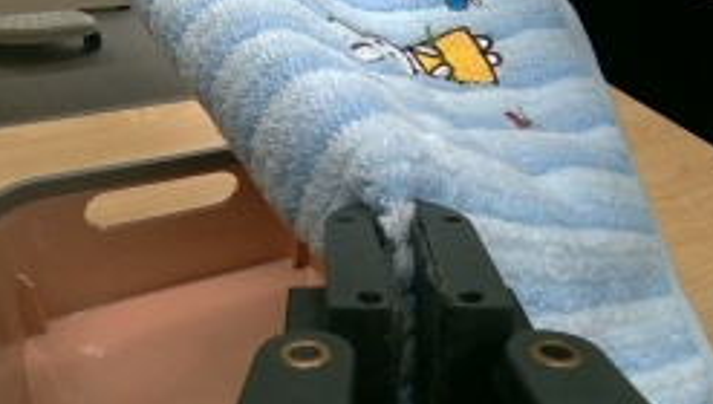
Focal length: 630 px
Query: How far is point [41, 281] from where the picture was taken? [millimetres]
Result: 320
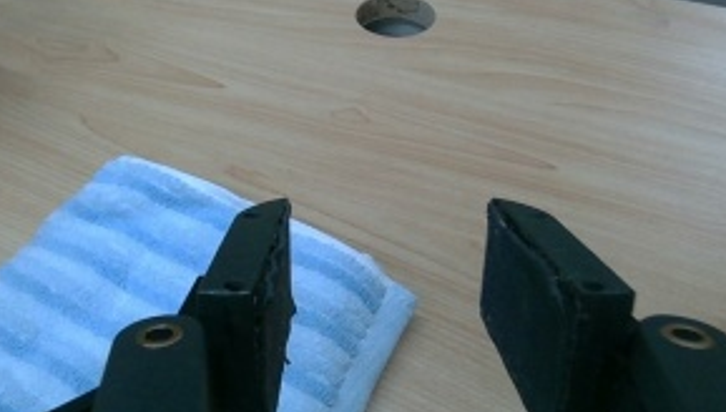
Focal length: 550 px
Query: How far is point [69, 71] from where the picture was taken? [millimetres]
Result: 303
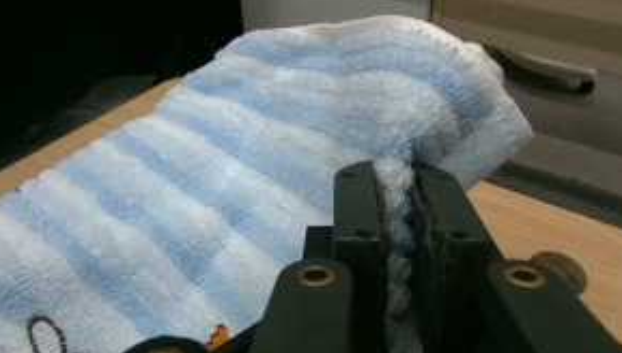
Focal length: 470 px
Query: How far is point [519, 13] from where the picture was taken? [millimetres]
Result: 1233
